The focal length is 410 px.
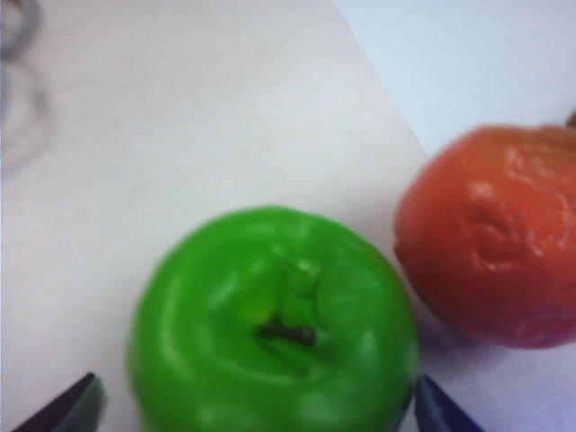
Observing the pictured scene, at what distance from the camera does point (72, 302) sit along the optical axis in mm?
164

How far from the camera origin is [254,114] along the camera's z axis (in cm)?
21.6

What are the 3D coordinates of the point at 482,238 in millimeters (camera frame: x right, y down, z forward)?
(52, 6, 114)

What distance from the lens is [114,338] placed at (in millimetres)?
157

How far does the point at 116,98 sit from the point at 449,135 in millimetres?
176

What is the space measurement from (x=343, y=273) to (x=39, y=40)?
0.244 metres

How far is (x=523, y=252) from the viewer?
0.109 metres

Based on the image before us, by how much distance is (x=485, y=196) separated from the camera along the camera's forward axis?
116 mm

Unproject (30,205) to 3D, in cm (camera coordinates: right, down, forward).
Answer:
(-12.0, -0.5, 18.5)

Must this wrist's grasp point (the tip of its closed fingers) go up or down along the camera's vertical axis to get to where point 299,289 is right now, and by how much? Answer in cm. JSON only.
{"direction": "up", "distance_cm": 2.0}

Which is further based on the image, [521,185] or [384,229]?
[384,229]

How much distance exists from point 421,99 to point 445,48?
0.152ft

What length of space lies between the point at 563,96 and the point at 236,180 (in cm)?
18.5

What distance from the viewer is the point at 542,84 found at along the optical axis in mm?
230

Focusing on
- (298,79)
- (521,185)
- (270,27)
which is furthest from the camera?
(270,27)

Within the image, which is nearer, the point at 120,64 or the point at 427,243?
the point at 427,243

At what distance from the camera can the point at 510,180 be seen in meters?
0.115

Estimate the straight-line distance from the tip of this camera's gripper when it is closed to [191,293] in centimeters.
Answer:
2.5

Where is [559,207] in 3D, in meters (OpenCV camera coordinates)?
(0.069, -0.003, 0.108)

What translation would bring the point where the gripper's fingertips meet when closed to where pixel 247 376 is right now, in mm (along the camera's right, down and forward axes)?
(-1, -4, -8)

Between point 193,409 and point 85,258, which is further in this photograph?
point 85,258

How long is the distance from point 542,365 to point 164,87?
22.0 centimetres

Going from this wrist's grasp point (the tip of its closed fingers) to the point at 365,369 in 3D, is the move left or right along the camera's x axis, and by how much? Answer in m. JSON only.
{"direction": "right", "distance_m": 0.025}

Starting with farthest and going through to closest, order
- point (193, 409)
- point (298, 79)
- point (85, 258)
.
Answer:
point (298, 79), point (85, 258), point (193, 409)

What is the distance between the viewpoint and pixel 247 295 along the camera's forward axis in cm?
9.8

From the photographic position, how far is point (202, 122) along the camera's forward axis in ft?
0.696

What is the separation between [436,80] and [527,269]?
153 millimetres
